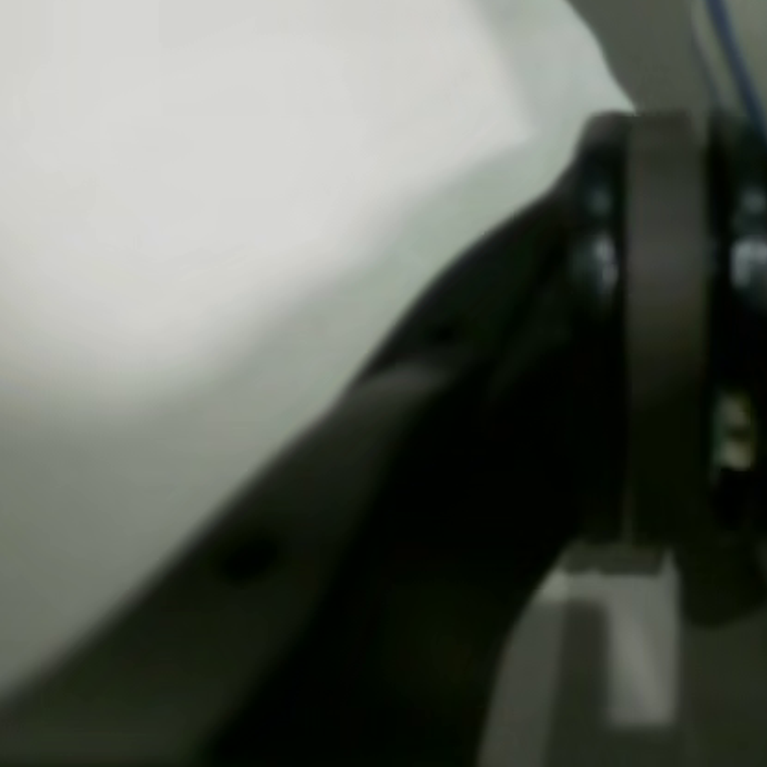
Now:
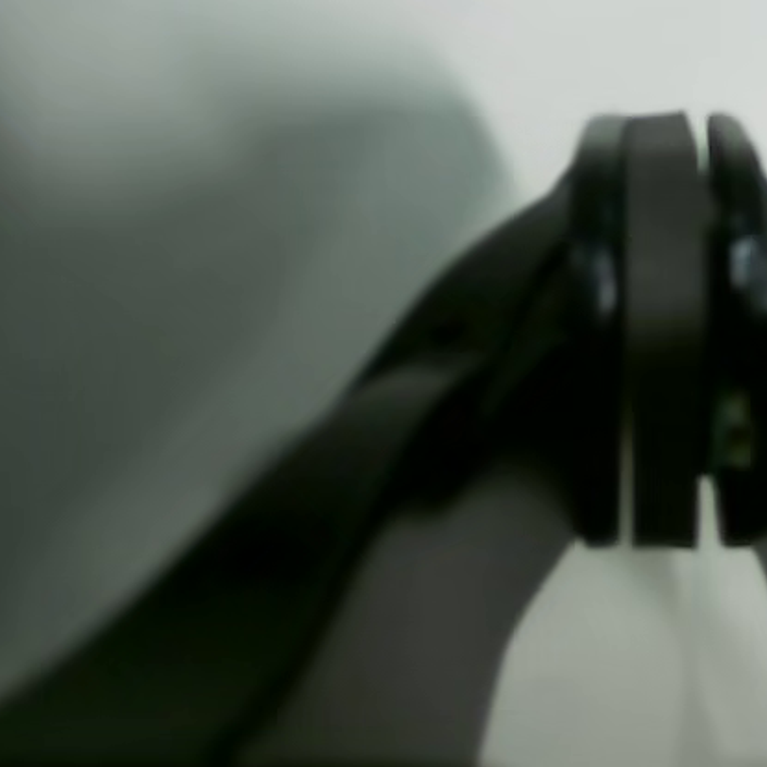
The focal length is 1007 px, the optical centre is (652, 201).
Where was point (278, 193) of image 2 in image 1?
out of view
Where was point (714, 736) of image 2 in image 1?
out of view
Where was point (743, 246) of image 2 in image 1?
on the gripper
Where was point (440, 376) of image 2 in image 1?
on the gripper
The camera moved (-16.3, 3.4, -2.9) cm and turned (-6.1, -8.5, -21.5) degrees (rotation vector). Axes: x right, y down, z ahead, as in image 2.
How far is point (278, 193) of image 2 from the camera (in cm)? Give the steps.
In image 1: out of view, so can't triangulate
Depth by eye ≈ 16.5 cm
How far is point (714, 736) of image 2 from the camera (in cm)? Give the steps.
In image 1: out of view, so can't triangulate
Depth by eye ≈ 15.6 cm
